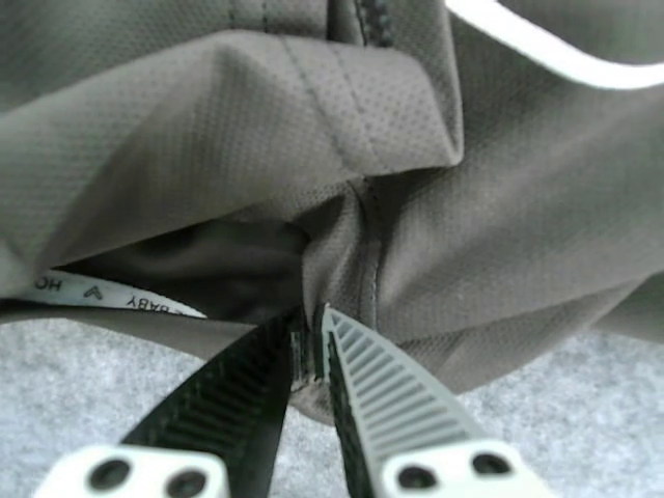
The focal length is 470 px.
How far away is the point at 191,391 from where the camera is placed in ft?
0.303

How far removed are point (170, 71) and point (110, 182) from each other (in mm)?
24

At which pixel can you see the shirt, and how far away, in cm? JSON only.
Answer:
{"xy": [312, 156], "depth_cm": 8.7}

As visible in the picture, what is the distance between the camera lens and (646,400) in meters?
0.142

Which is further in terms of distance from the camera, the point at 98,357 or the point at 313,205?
the point at 98,357

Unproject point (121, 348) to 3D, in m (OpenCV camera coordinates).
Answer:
(-0.064, 0.030, 0.143)

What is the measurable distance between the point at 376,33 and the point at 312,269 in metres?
0.061

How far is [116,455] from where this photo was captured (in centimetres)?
7.3

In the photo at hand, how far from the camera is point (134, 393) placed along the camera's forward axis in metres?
0.147

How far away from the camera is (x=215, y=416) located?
89 millimetres

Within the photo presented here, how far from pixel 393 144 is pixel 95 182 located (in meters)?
0.054

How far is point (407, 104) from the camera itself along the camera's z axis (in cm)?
8.3

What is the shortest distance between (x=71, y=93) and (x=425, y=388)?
0.085 m

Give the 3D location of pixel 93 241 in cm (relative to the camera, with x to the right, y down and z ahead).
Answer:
(-5.1, -0.2, 10.0)

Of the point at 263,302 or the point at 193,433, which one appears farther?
the point at 263,302

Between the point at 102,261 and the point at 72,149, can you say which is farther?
the point at 102,261

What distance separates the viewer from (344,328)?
116mm

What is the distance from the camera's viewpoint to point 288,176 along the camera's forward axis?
0.303ft
